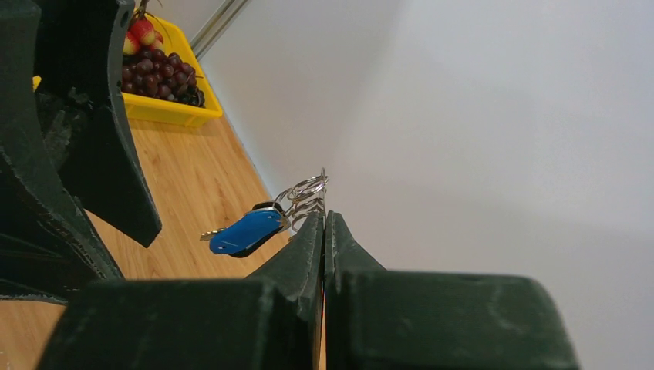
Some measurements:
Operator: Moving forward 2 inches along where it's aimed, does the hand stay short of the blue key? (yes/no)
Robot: no
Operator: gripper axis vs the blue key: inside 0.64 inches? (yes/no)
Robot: no
